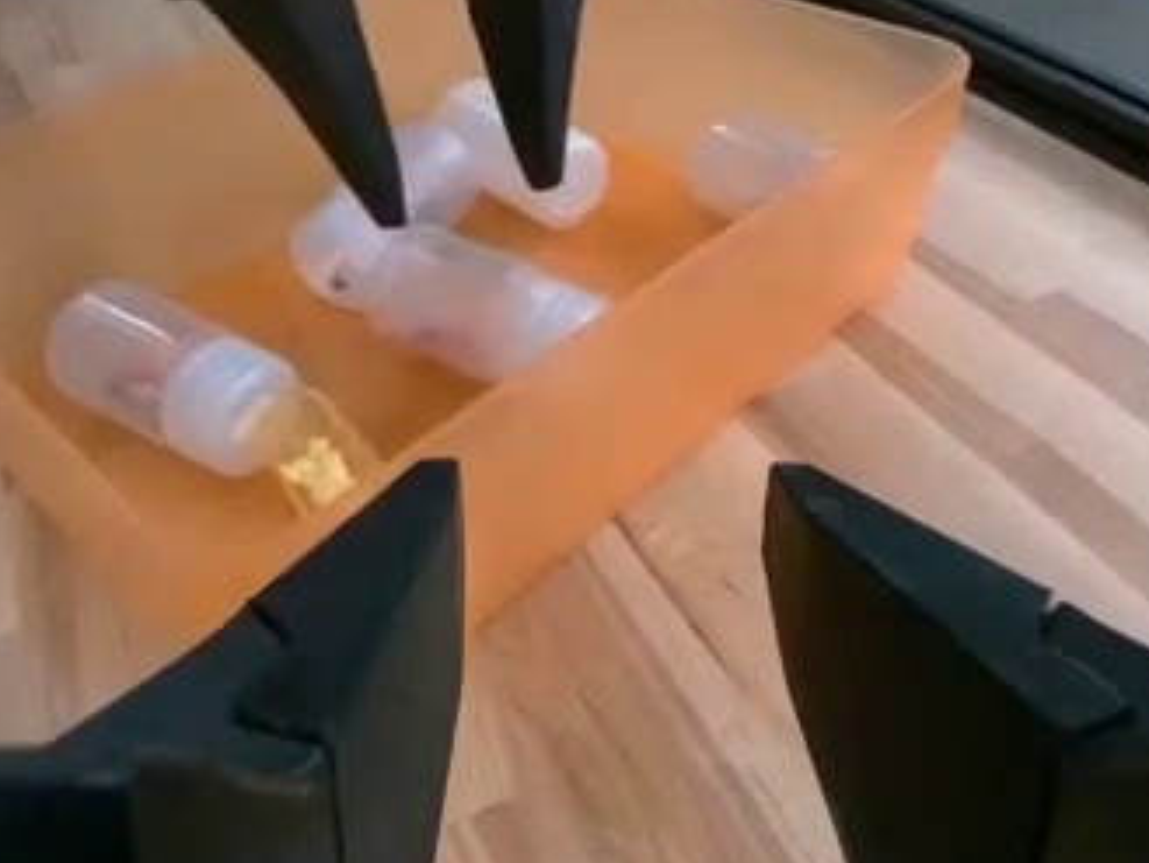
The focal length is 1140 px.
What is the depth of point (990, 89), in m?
0.429
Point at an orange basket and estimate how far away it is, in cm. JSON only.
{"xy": [148, 186], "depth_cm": 34.5}
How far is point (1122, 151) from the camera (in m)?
0.383
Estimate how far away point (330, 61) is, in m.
0.250
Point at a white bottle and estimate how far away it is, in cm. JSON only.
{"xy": [459, 302], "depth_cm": 29.6}
